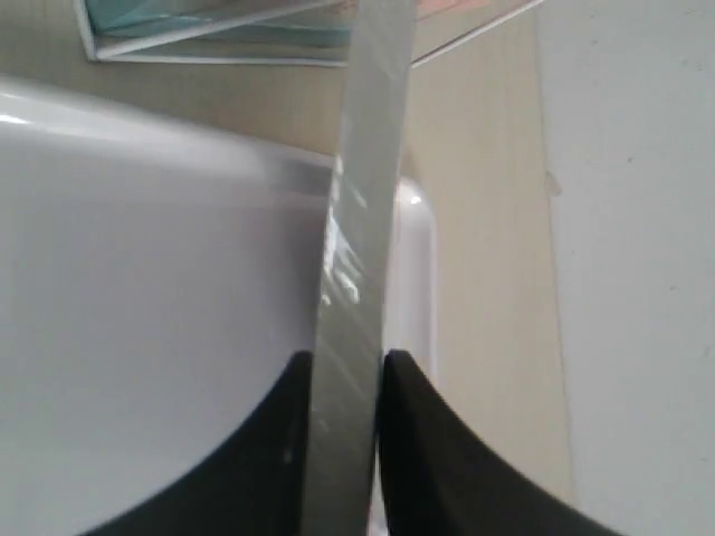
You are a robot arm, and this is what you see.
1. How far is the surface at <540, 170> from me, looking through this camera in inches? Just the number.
18.3
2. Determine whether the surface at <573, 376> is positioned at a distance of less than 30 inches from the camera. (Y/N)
Y
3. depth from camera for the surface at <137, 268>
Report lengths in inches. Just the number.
8.5
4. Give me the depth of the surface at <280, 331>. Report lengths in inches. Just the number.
10.3
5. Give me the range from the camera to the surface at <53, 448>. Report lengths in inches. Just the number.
7.5
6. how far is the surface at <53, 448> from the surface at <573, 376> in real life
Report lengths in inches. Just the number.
15.7
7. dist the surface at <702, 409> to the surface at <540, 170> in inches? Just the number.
8.4
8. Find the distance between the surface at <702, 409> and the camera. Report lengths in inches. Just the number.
15.5
